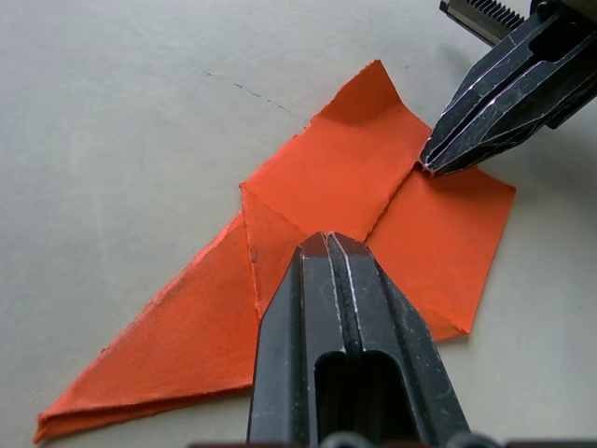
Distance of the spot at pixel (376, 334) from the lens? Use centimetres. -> Somewhere near 6.0 cm.
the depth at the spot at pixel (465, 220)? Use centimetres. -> Roughly 12.9 cm from the viewpoint.
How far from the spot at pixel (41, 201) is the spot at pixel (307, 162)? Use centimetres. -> Roughly 7.6 cm.
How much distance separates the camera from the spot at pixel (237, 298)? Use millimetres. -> About 91 mm from the camera.
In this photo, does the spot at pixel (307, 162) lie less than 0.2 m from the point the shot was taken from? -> yes
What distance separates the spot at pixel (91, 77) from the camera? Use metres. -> 0.121 m from the camera.
